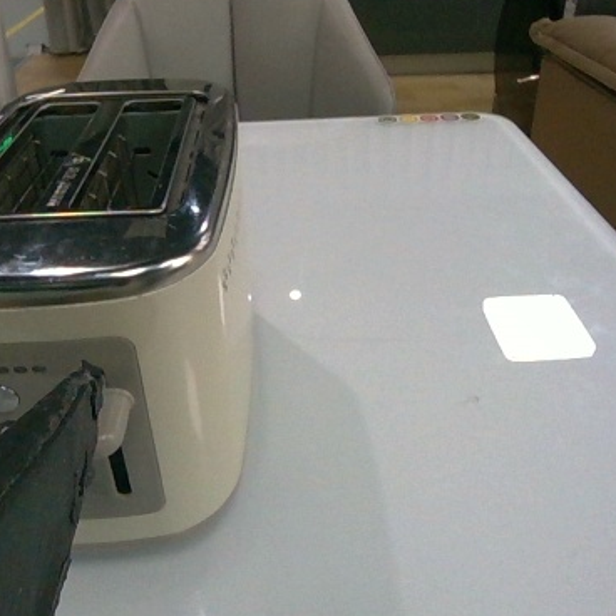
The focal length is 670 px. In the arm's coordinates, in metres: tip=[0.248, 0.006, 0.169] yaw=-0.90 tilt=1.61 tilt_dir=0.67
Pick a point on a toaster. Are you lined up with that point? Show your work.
Toaster: pixel (64, 300)
Where the gripper would land if lowered vertically: below the picture
Offset right in the picture ≈ -0.096 m
Offset up in the picture ≈ 0.130 m
Picture right, in the arm's axes = (cos(yaw), sin(yaw)) = (cos(-0.90), sin(-0.90)) = (0.622, -0.783)
Picture up, in the arm's axes = (-sin(yaw), cos(yaw)) = (0.783, 0.622)
Move = offset right * picture right + offset up * picture up = -0.096 * (0.622, -0.783) + 0.130 * (0.783, 0.622) = (0.042, 0.156) m
New position = tip + move = (0.248, 0.006) + (0.042, 0.156) = (0.290, 0.162) m
Distance to move = sqrt(0.042^2 + 0.156^2) = 0.162 m
Lined up (within 0.02 m)? 0.162 >= 0.02, so no
